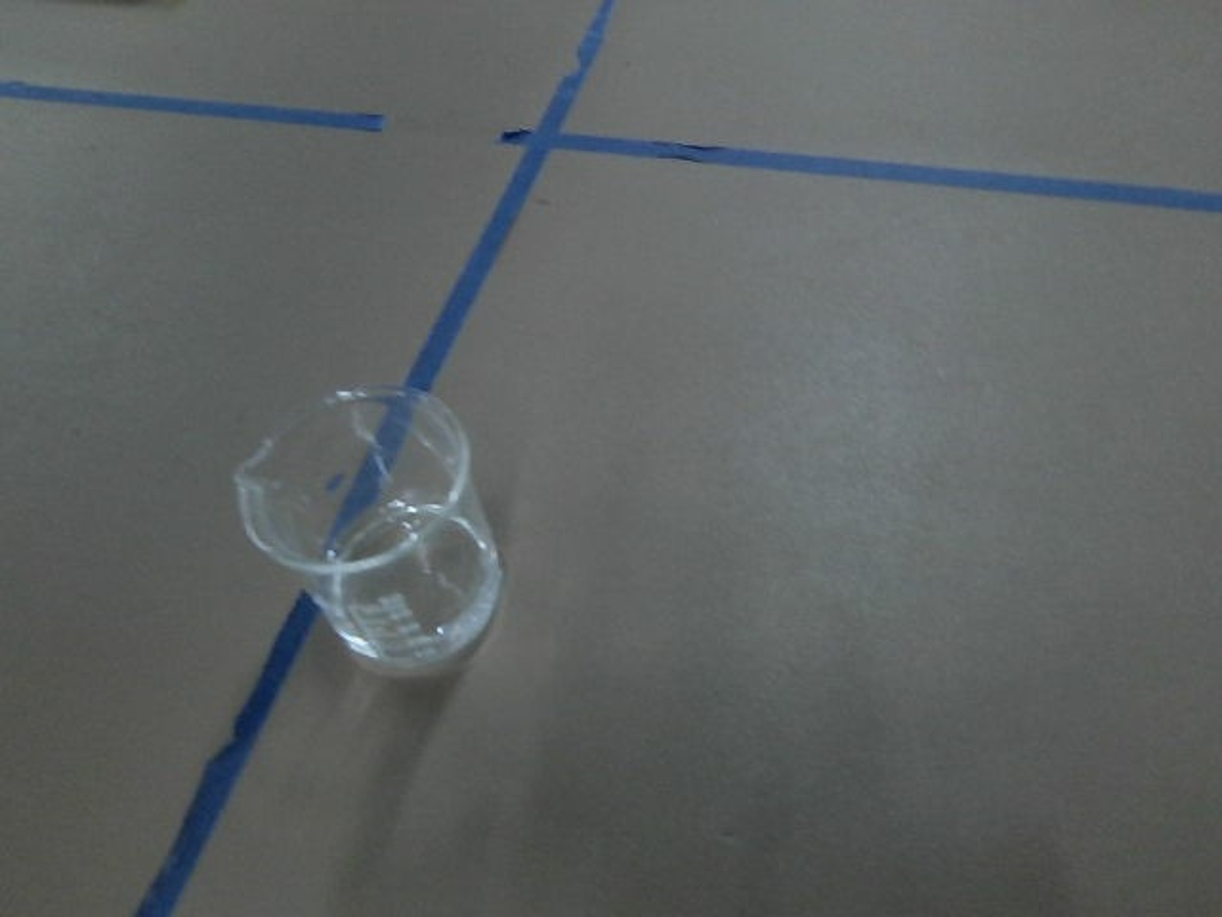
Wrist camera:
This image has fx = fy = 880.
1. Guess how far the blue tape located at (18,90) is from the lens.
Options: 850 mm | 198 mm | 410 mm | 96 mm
410 mm
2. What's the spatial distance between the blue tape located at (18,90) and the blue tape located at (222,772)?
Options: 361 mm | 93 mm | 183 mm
361 mm
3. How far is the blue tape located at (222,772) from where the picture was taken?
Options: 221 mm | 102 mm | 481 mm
221 mm
